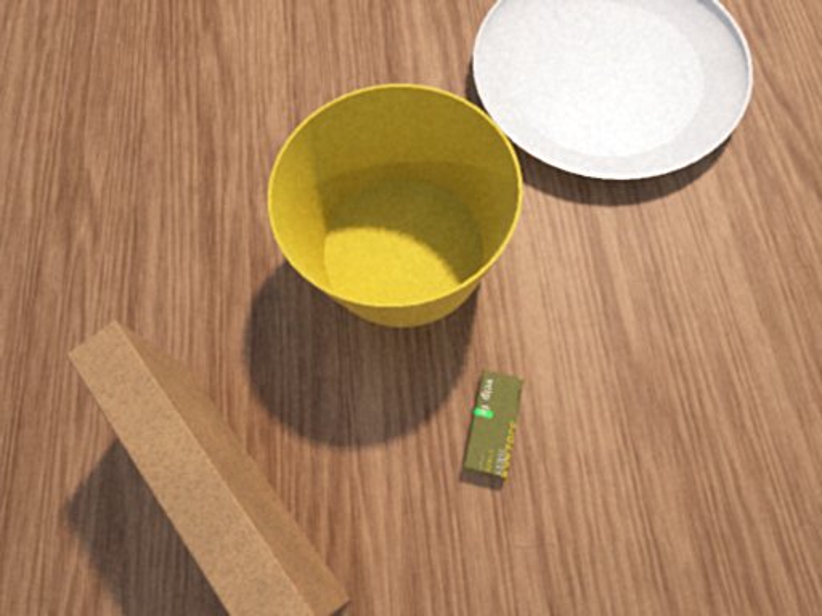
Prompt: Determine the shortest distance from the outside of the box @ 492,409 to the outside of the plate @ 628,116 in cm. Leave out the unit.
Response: 13.3

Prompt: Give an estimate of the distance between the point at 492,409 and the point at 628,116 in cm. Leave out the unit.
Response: 21.8

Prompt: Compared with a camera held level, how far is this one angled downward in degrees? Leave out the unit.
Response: 70

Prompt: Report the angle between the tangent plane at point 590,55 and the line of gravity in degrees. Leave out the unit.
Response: 90

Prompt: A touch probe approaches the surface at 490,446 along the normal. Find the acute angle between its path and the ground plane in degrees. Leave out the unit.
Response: 90

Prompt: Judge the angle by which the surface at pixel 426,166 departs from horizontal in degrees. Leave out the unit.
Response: 79

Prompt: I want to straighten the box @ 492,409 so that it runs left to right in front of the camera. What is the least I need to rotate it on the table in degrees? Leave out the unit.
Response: 77

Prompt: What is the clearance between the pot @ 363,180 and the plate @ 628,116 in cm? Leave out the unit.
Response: 4.3

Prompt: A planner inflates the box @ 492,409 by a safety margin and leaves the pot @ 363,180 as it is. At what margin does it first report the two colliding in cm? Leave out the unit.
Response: 3.8

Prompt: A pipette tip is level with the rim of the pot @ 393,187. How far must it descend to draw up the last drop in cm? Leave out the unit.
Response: 7.1

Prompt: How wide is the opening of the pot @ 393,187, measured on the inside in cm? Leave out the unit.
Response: 12.6

